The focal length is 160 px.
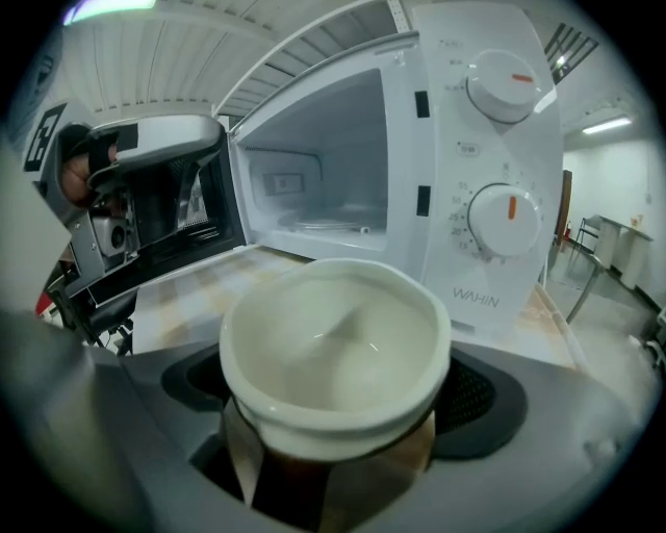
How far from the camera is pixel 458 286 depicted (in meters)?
0.096

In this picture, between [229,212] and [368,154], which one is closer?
[229,212]

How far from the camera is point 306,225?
0.306 meters

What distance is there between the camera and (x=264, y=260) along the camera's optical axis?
26.4cm

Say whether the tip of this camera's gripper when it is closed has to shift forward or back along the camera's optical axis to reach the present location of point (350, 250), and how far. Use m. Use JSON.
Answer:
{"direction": "forward", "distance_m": 0.076}

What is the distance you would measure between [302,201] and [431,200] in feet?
1.258

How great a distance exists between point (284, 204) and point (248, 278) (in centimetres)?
24.3

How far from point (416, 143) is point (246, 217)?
12.30 inches

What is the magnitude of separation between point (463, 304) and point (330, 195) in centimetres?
44.5

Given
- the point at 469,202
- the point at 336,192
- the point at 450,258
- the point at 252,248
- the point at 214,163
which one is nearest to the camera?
the point at 469,202

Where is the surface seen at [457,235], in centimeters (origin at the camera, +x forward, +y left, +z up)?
(8.7, -8.4, 1.9)

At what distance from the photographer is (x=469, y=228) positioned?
3.11 inches

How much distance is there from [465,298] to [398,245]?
0.071 metres

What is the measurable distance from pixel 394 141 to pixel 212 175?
1.012 ft

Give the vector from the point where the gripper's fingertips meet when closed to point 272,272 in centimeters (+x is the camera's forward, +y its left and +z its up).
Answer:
(12.5, 8.3, 4.0)

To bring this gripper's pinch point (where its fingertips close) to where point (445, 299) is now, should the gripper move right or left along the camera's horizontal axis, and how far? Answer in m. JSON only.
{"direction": "right", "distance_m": 0.097}

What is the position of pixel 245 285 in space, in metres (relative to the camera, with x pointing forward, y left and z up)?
(0.200, 0.118, -0.030)

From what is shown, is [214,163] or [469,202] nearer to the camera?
[469,202]

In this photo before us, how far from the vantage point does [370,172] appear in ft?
1.184

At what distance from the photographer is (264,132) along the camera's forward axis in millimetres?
205

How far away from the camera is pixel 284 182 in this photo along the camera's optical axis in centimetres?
36.9

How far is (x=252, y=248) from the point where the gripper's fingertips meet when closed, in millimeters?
287

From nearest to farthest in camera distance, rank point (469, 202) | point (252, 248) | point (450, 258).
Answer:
point (469, 202)
point (450, 258)
point (252, 248)

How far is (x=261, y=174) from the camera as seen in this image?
12.04 inches

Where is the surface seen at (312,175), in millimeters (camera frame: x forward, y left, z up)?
(419, 53, 257)

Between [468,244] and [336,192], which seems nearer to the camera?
[468,244]

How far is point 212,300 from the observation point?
0.175 meters
